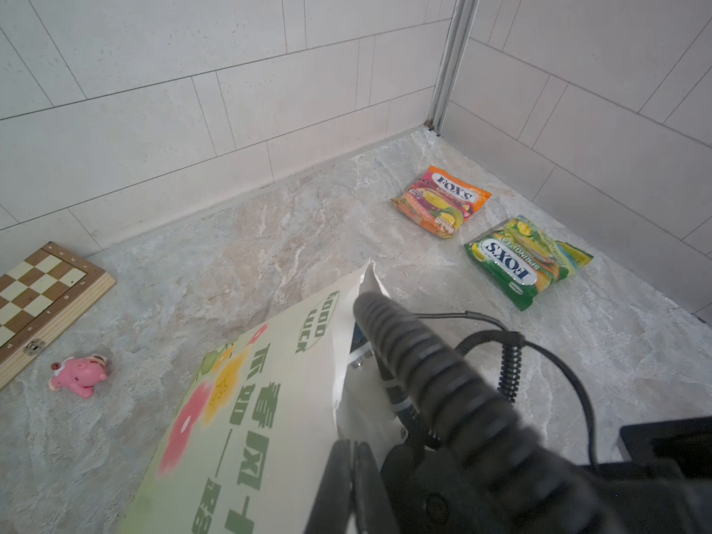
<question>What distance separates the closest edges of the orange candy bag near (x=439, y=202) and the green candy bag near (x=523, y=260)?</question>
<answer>3.0 cm.</answer>
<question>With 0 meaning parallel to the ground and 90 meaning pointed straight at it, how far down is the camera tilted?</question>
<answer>51 degrees.</answer>
